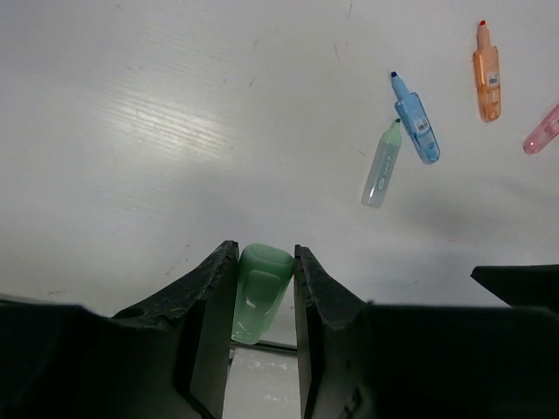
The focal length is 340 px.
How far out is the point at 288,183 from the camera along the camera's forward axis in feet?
1.240

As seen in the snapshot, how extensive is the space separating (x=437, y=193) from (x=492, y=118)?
0.111 metres

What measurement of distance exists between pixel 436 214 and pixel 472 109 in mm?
133

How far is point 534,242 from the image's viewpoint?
0.459 m

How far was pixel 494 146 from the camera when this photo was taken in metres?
0.424

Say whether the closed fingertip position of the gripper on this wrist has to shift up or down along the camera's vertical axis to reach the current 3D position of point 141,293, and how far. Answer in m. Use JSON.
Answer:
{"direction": "down", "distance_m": 0.069}

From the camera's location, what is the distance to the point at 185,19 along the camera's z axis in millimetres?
333

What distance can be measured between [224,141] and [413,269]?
0.903 feet

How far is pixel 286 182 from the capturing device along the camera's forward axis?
37.7 cm

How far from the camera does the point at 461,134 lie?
1.354 ft

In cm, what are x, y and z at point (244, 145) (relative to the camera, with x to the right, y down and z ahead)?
(-3.6, -7.1, 36.2)

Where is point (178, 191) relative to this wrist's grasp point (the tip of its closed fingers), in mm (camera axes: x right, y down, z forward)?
(-98, -39, 205)

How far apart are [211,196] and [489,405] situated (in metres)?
0.347

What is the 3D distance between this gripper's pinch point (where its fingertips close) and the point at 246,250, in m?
0.013

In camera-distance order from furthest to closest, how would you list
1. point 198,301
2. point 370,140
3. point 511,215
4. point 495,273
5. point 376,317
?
point 511,215 → point 370,140 → point 495,273 → point 198,301 → point 376,317

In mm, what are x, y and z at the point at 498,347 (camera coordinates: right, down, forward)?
(21, 13, 32)

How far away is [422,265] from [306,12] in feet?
1.058

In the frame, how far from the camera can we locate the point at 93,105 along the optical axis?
12.87 inches

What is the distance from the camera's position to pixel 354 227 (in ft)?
1.317

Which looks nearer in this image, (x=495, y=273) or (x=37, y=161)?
(x=495, y=273)

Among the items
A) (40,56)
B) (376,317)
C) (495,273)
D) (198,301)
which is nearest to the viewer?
(376,317)

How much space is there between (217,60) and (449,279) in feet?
1.255

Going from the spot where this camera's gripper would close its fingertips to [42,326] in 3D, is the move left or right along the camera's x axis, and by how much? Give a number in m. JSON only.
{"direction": "left", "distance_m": 0.017}

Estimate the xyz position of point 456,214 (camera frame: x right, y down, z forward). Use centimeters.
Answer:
(22.2, 0.2, 42.7)

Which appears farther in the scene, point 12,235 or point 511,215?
point 511,215

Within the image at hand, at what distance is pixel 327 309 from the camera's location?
7.7 cm
